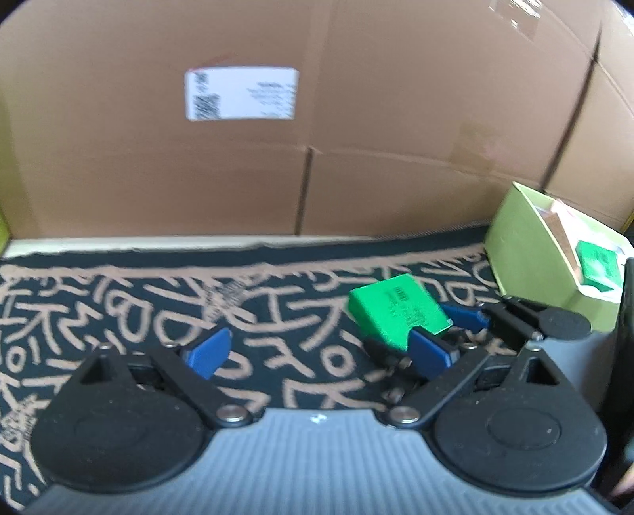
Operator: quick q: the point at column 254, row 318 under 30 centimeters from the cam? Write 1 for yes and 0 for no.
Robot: 1
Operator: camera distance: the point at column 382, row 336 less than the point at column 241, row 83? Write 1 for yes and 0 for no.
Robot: 0
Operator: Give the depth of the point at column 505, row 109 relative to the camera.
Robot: 23 centimeters
